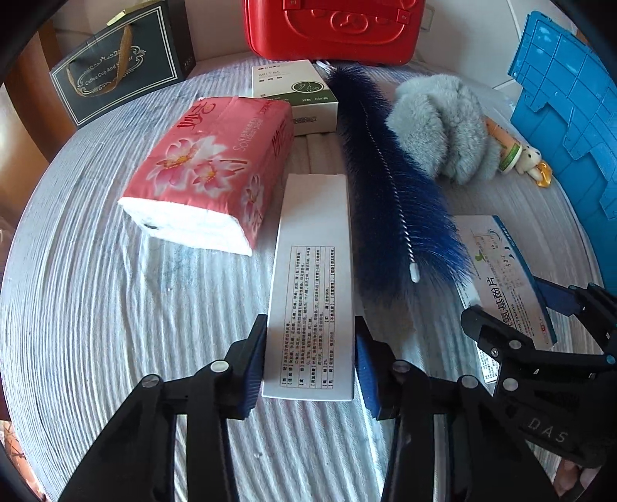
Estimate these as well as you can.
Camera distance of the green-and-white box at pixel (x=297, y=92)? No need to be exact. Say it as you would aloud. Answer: Eighteen centimetres
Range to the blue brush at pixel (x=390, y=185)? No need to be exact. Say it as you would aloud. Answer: Sixteen centimetres
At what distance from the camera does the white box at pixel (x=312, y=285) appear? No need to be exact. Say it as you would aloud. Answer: Eleven centimetres
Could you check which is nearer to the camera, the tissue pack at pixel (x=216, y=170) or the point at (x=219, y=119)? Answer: The tissue pack at pixel (x=216, y=170)
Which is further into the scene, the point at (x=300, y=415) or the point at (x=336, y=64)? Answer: The point at (x=336, y=64)
